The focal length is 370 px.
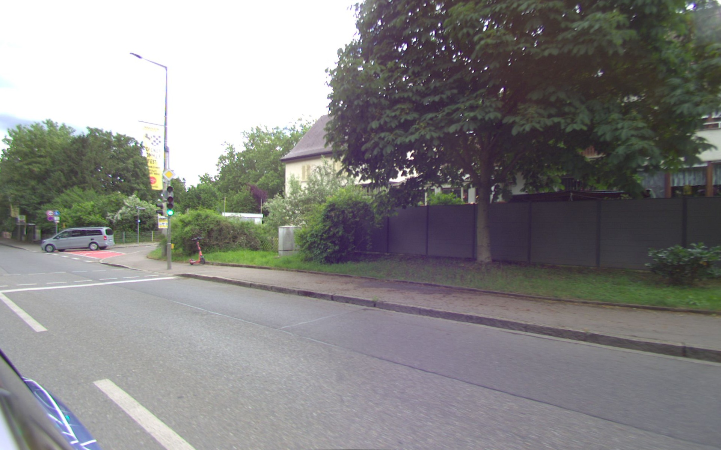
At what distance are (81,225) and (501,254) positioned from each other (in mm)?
39895

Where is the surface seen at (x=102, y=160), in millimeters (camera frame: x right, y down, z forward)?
(-31703, -7697, 47084)

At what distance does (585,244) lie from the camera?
1066 centimetres

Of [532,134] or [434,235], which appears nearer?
[532,134]

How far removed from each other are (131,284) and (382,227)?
28.2 feet

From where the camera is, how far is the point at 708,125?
6.46m

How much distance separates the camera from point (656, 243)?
31.5ft

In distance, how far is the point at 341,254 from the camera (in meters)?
13.7

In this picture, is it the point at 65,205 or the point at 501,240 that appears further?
the point at 65,205

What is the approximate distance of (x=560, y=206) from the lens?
11058mm

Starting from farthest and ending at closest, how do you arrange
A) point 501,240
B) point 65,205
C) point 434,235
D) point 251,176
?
1. point 251,176
2. point 65,205
3. point 434,235
4. point 501,240

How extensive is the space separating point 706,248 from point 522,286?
4.70m

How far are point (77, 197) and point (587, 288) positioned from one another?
5082 centimetres

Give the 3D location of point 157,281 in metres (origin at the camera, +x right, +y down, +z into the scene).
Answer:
(-6.58, 1.88, 12.48)

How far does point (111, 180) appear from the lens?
47884mm

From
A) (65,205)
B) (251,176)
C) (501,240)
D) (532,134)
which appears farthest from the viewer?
(251,176)

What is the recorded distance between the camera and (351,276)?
11397mm

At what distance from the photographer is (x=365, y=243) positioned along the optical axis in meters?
16.0

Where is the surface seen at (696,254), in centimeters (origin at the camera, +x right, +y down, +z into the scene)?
(729, 64, 800)

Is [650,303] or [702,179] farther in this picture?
[702,179]

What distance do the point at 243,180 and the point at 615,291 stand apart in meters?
71.8

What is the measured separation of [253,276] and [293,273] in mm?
1359

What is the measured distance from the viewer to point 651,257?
968 centimetres
